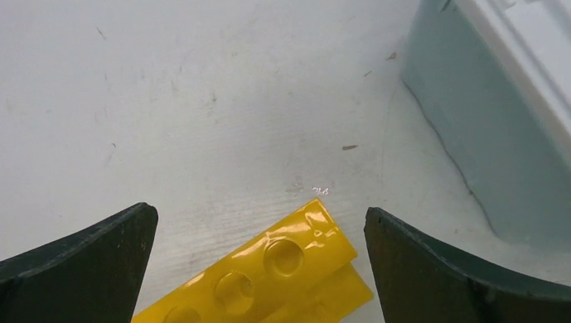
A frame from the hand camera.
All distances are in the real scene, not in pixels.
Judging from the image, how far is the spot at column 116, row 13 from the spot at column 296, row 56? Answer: 0.182 metres.
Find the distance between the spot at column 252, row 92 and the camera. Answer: 0.315 metres.
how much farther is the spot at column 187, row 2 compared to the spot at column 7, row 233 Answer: 0.054 metres.
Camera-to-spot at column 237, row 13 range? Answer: 0.338 metres.
